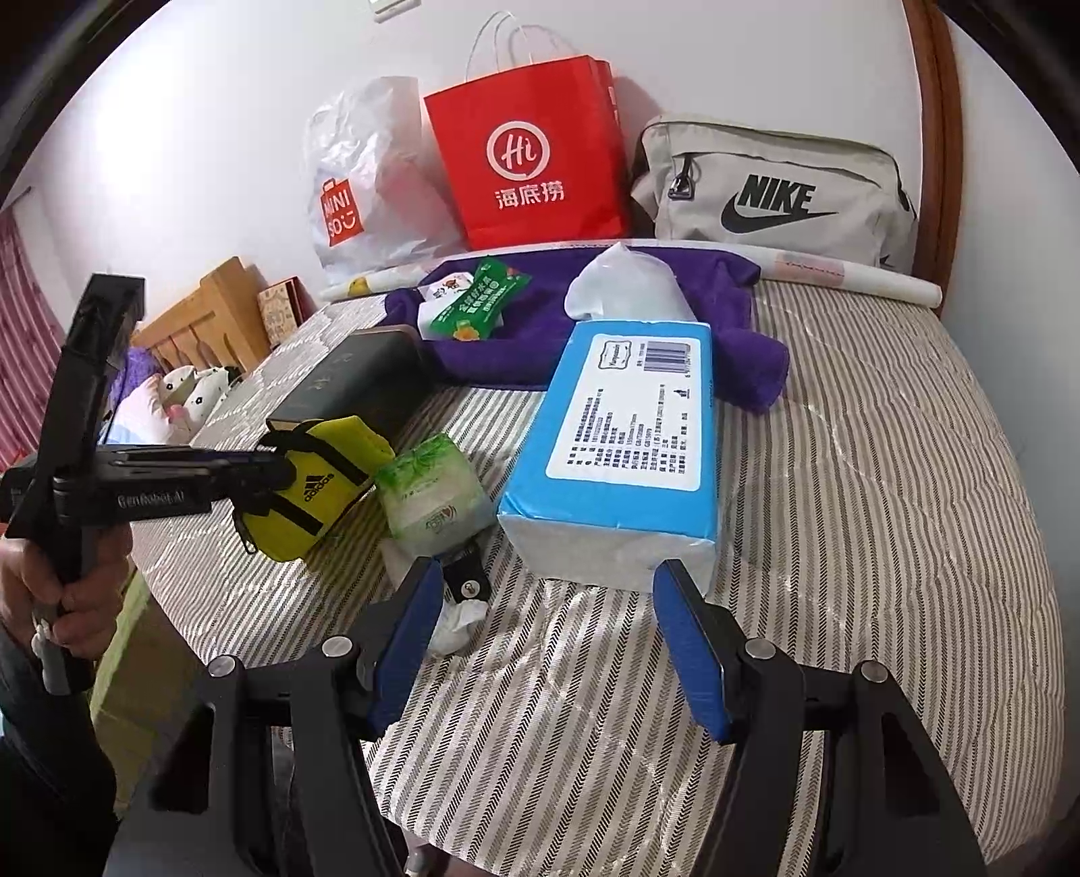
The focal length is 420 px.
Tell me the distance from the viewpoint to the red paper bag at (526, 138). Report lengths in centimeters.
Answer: Approximately 41.0 cm.
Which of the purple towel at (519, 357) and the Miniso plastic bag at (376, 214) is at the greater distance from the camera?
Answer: The Miniso plastic bag lies farther out.
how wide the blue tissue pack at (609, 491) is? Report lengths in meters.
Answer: Just about 0.087 m.
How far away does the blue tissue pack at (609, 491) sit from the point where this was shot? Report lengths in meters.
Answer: 0.164 m.
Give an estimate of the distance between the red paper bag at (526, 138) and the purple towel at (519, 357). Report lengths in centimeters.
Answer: Roughly 34.5 cm in a straight line.
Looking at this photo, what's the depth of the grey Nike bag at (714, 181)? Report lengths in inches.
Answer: The camera is 14.7 in from the grey Nike bag at (714, 181).
